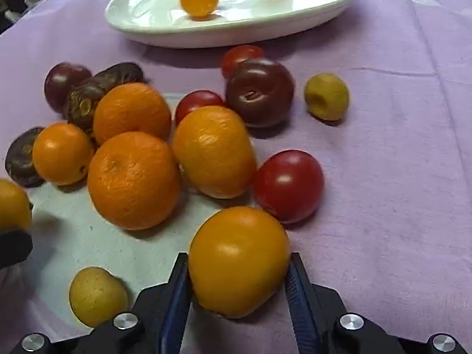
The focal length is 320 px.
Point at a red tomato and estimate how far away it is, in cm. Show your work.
Location: (288, 186)
Edges: (262, 163), (319, 206)
Size in pixels = sqrt((319 - 262)^2 + (206 - 163)^2) = 71 px
Real size ≈ 3.0 cm
Distance = focal length * real size / size in pixels = 320 * 3.0 / 71 = 13.5 cm
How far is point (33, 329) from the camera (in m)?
0.122
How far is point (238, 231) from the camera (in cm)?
10.6
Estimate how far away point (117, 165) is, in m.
0.130
